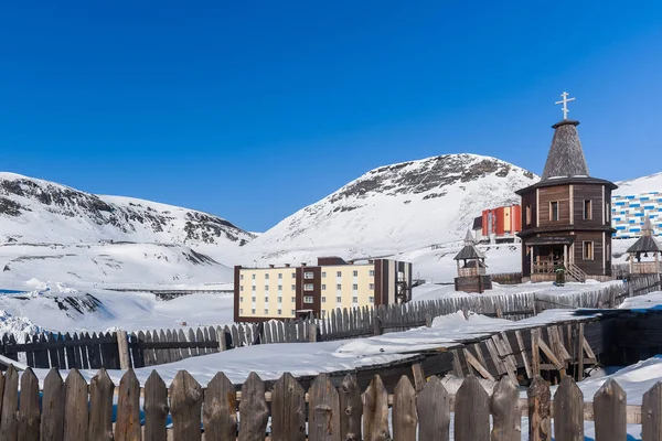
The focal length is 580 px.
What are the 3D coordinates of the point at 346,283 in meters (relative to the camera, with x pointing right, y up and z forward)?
(1.07, -4.24, 38.56)

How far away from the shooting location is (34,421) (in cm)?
425

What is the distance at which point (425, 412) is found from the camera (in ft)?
11.1

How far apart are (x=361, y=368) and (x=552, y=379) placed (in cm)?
1003

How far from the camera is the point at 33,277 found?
199ft

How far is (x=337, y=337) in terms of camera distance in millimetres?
14766

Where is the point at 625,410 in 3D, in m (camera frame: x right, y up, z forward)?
(1.60, -1.04, 3.14)

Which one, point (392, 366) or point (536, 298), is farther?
point (536, 298)

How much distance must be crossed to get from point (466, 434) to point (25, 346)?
29.0ft

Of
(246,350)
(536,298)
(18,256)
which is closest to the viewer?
(246,350)

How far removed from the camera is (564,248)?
39906 mm

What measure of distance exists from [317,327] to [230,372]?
6.18 metres

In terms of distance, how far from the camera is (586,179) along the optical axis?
131 ft

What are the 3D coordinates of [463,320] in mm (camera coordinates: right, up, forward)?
(4020, -3020, 17453)

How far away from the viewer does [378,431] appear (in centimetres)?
349

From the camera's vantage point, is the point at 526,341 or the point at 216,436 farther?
the point at 526,341

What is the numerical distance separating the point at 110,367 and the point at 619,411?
10300 mm

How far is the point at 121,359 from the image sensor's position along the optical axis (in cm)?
1126

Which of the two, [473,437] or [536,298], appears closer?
[473,437]

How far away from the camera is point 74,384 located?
408cm

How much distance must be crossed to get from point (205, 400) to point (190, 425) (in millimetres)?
215

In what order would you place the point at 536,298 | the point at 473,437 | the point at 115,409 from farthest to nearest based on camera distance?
1. the point at 536,298
2. the point at 115,409
3. the point at 473,437

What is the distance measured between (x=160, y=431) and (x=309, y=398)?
1.15 metres
